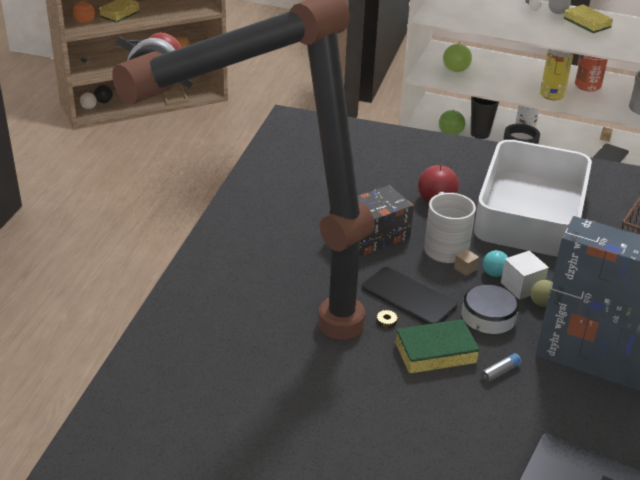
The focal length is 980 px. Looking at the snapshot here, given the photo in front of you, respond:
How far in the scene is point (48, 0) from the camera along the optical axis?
3235mm

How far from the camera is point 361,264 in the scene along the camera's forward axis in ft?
5.359

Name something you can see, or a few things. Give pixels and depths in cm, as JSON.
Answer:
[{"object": "ball", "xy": [494, 263], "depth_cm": 159.2}, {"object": "sponge", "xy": [436, 346], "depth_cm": 143.7}]

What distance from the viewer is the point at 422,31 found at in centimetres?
270.5

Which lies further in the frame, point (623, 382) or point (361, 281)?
point (361, 281)

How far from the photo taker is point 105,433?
1.320 metres

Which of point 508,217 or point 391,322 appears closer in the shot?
point 391,322

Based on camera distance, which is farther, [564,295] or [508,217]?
[508,217]

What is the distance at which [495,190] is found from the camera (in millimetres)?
1820

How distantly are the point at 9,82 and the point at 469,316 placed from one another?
2.628m

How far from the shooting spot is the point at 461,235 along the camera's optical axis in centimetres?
161.4

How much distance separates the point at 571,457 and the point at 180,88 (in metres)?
2.582

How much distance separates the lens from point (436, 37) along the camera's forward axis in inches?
160.02

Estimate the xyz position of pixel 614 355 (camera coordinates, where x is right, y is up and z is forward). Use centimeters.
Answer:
(42.0, -16.5, 140.4)

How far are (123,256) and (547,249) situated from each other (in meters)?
1.494

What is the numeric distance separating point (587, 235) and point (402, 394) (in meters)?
0.339

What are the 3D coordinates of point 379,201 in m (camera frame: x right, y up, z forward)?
(0.100, 0.065, 1.661)

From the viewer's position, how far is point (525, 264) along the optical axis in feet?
5.145
